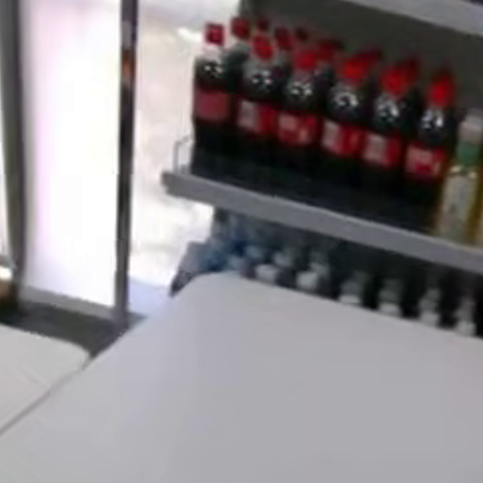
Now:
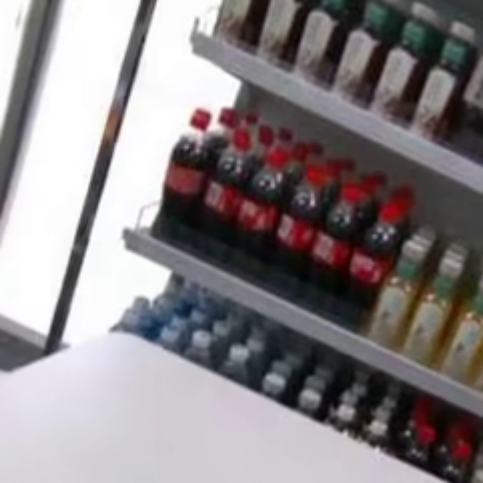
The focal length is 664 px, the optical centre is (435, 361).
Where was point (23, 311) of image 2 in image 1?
[75, 285]
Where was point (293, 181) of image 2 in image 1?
[326, 83]
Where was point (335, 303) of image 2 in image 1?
[396, 207]
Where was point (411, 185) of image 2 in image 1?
[450, 63]
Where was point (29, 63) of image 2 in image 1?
[8, 18]
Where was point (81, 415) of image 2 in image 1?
[215, 369]
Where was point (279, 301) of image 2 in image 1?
[337, 216]
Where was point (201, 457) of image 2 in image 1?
[349, 390]
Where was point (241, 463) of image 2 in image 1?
[390, 388]
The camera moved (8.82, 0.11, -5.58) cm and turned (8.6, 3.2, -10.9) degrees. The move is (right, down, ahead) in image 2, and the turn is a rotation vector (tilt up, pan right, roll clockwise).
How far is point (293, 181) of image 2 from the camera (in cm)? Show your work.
Match in image 1: (326, 83)
Lens distortion: small
Corrected for the turn = (326, 83) rotated by (-8.6, -3.2, 10.9) degrees = (338, 174)
Parallax in x = 338 - 293 = 45 px
Pixels from centre = 338 - 435 = -97 px
Depth = (focal length × move right - pixels from centre × move ahead) / parallax = (664 × 8.82 - (-97) × (-5.58)) / 45 = (5856.48 - 541.26) / 45 = 5315.22 / 45 = 118.1 cm
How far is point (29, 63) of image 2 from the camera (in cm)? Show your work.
Match in image 1: (8, 18)
Lens distortion: too large to triangulate
Depth ≈ 172.1 cm
